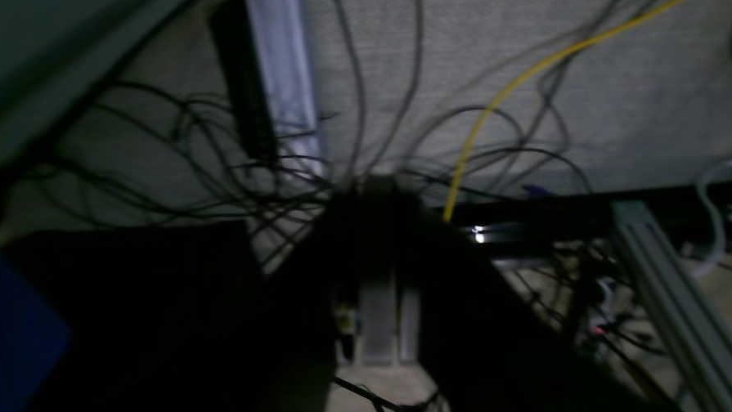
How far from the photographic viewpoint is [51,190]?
73.6 cm

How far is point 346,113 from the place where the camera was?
2.112 feet

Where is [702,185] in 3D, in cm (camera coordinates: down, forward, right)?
(-3.4, 70.6, 55.0)

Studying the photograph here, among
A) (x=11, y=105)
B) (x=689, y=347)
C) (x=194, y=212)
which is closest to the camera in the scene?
(x=11, y=105)

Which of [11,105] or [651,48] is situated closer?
[11,105]

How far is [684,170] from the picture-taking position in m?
0.710

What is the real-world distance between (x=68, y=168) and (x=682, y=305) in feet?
2.982

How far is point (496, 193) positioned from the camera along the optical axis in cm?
74.1

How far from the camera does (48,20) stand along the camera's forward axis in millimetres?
155

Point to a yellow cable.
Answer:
(523, 78)

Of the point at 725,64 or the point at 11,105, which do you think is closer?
the point at 11,105

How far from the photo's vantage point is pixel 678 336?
21.84 inches

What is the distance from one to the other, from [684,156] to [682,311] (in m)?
0.266

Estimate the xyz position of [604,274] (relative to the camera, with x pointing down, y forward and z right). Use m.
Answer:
(0.122, 0.775, 0.428)

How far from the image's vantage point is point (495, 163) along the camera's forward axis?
70.3 cm

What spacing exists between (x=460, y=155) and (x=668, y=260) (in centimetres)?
34.3

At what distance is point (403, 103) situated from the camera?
2.083 feet

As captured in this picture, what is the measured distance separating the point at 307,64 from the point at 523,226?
16.81 inches
